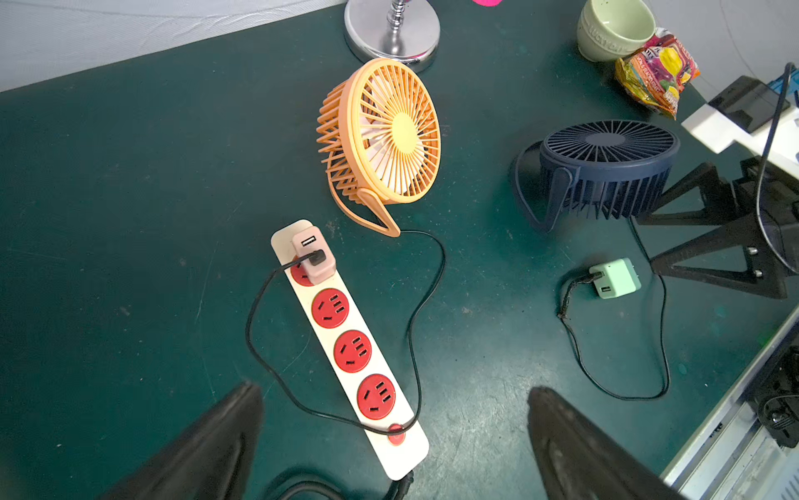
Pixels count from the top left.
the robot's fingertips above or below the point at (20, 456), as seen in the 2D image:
above
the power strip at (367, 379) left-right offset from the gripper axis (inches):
left 1.0
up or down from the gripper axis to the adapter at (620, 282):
down
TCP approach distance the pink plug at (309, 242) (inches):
6.1
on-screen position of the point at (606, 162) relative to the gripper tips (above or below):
above
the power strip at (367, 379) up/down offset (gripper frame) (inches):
down 5.3
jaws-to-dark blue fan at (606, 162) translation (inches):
right 8.6; up 1.1; forward 9.0
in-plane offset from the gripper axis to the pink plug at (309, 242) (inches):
left 3.0; down 0.8
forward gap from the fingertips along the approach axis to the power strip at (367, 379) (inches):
4.6
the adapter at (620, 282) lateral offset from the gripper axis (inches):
right 10.8
